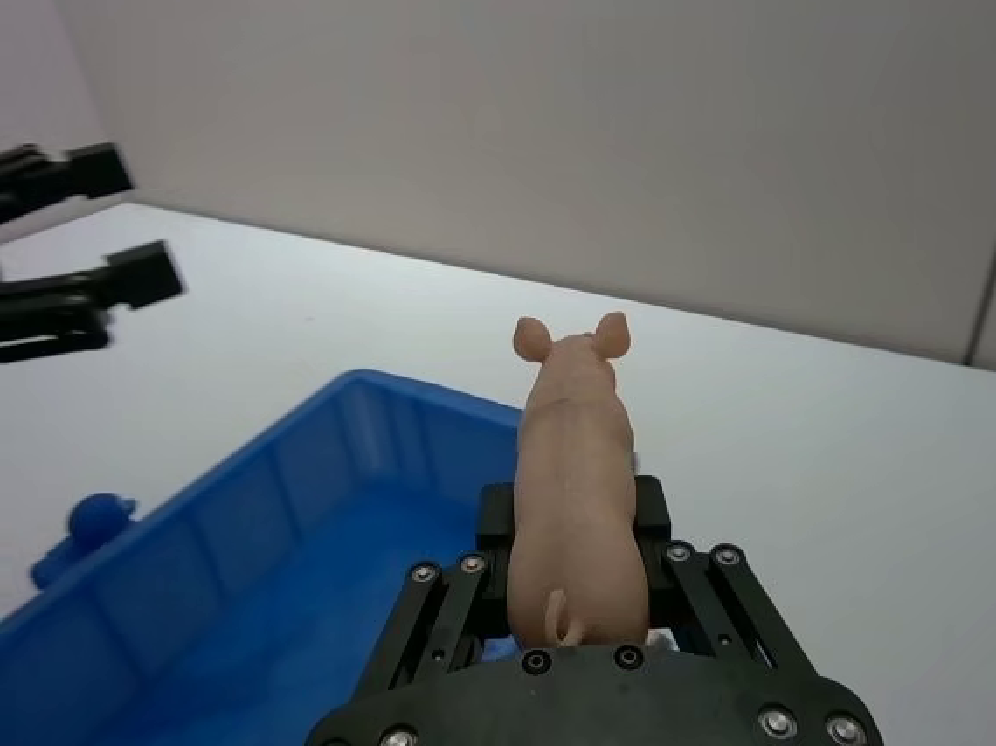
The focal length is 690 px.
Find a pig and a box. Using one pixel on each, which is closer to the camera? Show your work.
Pig: at (572, 434), depth ≈ 15.4 cm
Box: at (259, 556), depth ≈ 34.0 cm
Depths: 15.4 < 34.0
Closer to the camera: pig
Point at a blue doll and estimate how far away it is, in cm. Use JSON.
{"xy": [83, 526], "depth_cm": 33.6}
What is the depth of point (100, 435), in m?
0.459
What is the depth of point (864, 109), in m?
0.449
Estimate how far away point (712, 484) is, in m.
0.397
